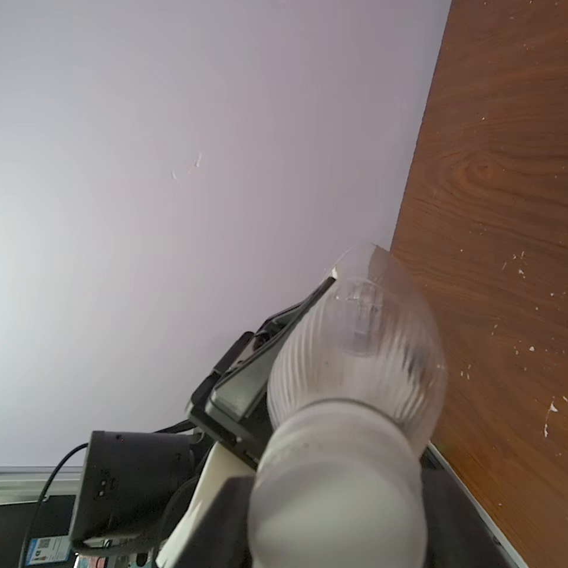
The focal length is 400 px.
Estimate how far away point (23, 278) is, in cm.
56.1
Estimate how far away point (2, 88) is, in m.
0.508
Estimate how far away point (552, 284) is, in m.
0.377
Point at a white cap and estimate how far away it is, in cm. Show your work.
Position in the image: (337, 515)
Opposite edges: (249, 509), (423, 509)
Size in pixels = 423 - 249 = 174 px
True size ≈ 3.4 cm
Depth = focal length × true size / size in pixels = 400 × 3.4 / 174 = 7.8 cm
